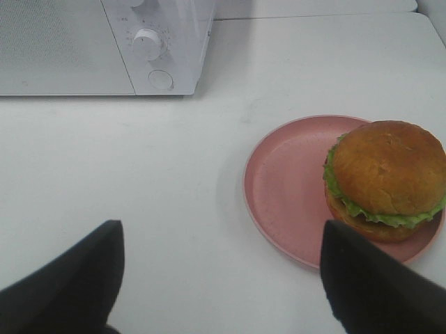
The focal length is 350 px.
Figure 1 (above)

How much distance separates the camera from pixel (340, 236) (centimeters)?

Roughly 10.5 cm

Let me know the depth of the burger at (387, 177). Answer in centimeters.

Roughly 30.8 cm

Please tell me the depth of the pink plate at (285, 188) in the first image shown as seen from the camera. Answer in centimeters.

Roughly 41.9 cm

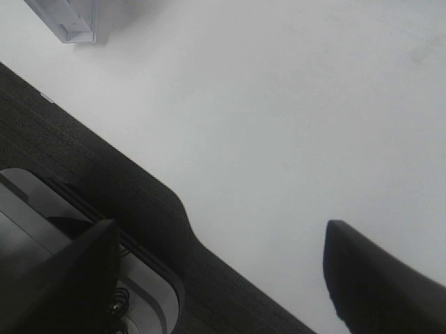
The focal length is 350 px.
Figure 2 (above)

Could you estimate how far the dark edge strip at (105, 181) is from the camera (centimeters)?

Roughly 117.7 cm

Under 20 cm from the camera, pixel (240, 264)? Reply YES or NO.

NO

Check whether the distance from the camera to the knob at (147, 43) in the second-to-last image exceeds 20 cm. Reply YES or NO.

YES

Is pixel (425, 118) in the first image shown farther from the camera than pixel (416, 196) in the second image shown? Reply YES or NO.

YES

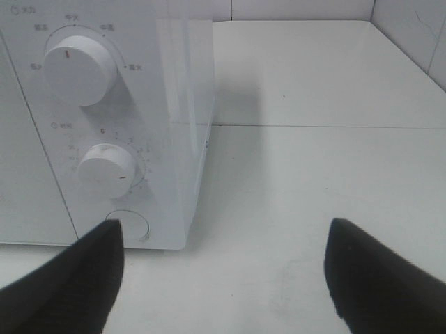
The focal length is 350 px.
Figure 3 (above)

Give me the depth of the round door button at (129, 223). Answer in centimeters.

Roughly 28.8 cm

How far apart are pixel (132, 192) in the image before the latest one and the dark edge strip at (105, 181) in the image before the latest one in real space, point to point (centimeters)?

Roughly 10.3 cm

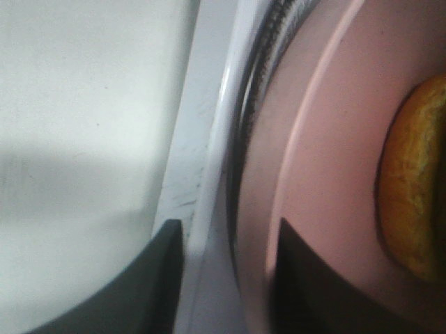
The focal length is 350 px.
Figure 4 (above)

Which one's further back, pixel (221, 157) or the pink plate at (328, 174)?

The pink plate at (328, 174)

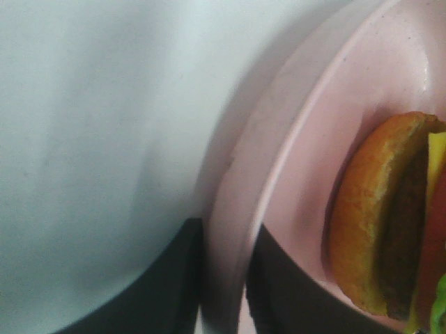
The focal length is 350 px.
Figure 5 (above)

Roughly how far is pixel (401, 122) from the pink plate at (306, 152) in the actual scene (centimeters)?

Roughly 4.7 cm

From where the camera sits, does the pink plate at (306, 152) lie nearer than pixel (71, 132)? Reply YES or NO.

NO

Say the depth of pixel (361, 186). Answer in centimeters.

Roughly 14.6 cm

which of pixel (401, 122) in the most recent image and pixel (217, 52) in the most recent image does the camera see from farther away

Pixel (401, 122) in the most recent image

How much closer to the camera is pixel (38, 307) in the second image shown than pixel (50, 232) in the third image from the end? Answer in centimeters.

23.5 cm

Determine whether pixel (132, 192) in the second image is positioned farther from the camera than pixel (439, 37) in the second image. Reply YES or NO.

YES

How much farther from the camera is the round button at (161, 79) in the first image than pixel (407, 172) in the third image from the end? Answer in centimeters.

8.4 cm

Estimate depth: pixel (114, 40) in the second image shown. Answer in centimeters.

Roughly 39.4 cm

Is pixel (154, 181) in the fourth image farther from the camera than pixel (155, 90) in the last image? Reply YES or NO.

YES

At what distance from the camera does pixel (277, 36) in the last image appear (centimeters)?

Roughly 12.9 cm

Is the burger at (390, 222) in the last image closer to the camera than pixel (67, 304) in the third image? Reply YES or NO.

NO

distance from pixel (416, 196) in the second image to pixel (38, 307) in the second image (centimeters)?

Roughly 37.0 cm

